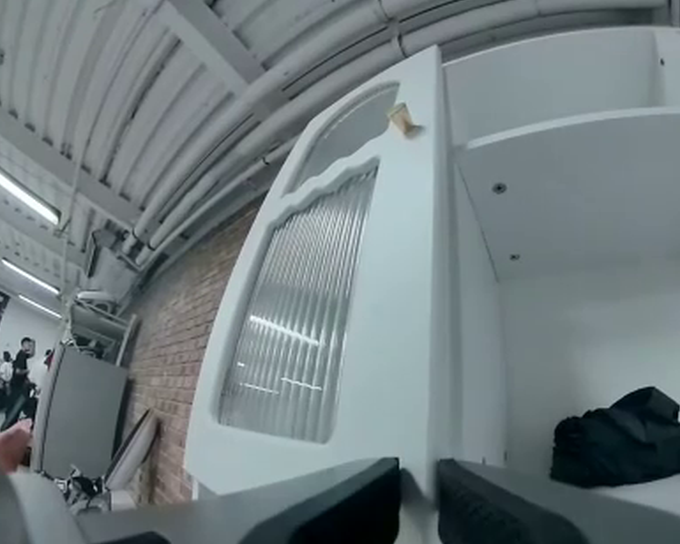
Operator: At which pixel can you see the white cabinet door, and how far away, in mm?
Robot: (325, 322), 208 mm
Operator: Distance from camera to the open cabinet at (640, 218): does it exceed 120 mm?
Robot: yes
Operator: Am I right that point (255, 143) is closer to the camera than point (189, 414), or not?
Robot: no
